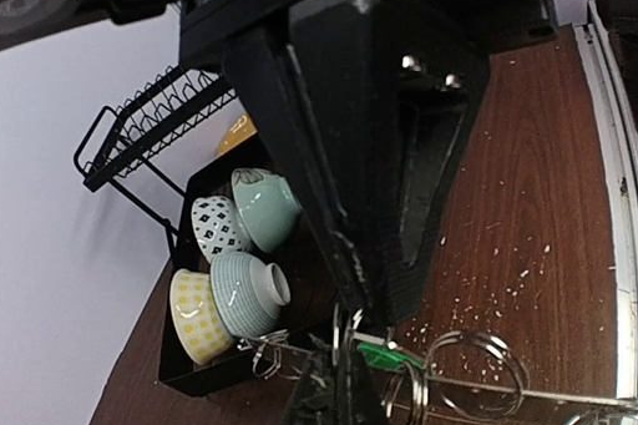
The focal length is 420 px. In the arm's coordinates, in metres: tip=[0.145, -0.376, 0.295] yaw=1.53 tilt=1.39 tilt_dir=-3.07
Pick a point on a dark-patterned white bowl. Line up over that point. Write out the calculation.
Dark-patterned white bowl: pixel (217, 222)
Going straight down, the gripper lands at: (336, 367)
Error right in the image ≈ -0.275 m
Error up in the image ≈ 0.311 m
Image right, in the arm's axes = (cos(yaw), sin(yaw)) = (cos(1.53), sin(1.53)) = (0.041, 0.999)
Image up, in the arm's axes = (-sin(yaw), cos(yaw)) = (-0.999, 0.041)
Move = error right × image right + error up × image up = -0.275 × (0.041, 0.999) + 0.311 × (-0.999, 0.041) = (-0.322, -0.262) m
New position = tip + move = (0.145, -0.376) + (-0.322, -0.262) = (-0.177, -0.638) m
Distance to move = √((-0.322)² + (-0.262)²) = 0.415 m
Lined up before moving (within 0.02 m)? 0.415 ≥ 0.02, so no
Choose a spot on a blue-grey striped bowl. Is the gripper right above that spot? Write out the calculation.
Blue-grey striped bowl: pixel (248, 294)
Going straight down, the gripper lands at: (336, 367)
Error right in the image ≈ -0.214 m
Error up in the image ≈ 0.195 m
Image right, in the arm's axes = (cos(yaw), sin(yaw)) = (cos(1.53), sin(1.53)) = (0.041, 0.999)
Image up, in the arm's axes = (-sin(yaw), cos(yaw)) = (-0.999, 0.041)
Move = error right × image right + error up × image up = -0.214 × (0.041, 0.999) + 0.195 × (-0.999, 0.041) = (-0.204, -0.206) m
New position = tip + move = (0.145, -0.376) + (-0.204, -0.206) = (-0.059, -0.582) m
Distance to move = √((-0.204)² + (-0.206)²) = 0.290 m
Lined up (within 0.02 m)? 0.290 ≥ 0.02, so no
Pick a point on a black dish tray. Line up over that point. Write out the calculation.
Black dish tray: pixel (172, 379)
Going straight down, the gripper lands at: (336, 367)
Error right in the image ≈ -0.333 m
Error up in the image ≈ 0.121 m (as if seen from straight overhead; perspective puts the point's pixel below the landing spot)
Image right, in the arm's axes = (cos(yaw), sin(yaw)) = (cos(1.53), sin(1.53)) = (0.041, 0.999)
Image up, in the arm's axes = (-sin(yaw), cos(yaw)) = (-0.999, 0.041)
Move = error right × image right + error up × image up = -0.333 × (0.041, 0.999) + 0.121 × (-0.999, 0.041) = (-0.135, -0.328) m
New position = tip + move = (0.145, -0.376) + (-0.135, -0.328) = (0.010, -0.704) m
Distance to move = √((-0.135)² + (-0.328)²) = 0.355 m
Lined up before moving (within 0.02 m)? 0.355 ≥ 0.02, so no
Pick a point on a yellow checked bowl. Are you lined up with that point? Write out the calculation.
Yellow checked bowl: pixel (202, 315)
Going straight down, the gripper lands at: (336, 367)
Error right in the image ≈ -0.275 m
Error up in the image ≈ 0.181 m
Image right, in the arm's axes = (cos(yaw), sin(yaw)) = (cos(1.53), sin(1.53)) = (0.041, 0.999)
Image up, in the arm's axes = (-sin(yaw), cos(yaw)) = (-0.999, 0.041)
Move = error right × image right + error up × image up = -0.275 × (0.041, 0.999) + 0.181 × (-0.999, 0.041) = (-0.192, -0.267) m
New position = tip + move = (0.145, -0.376) + (-0.192, -0.267) = (-0.047, -0.643) m
Distance to move = √((-0.192)² + (-0.267)²) = 0.329 m
Lined up (within 0.02 m)? 0.329 ≥ 0.02, so no
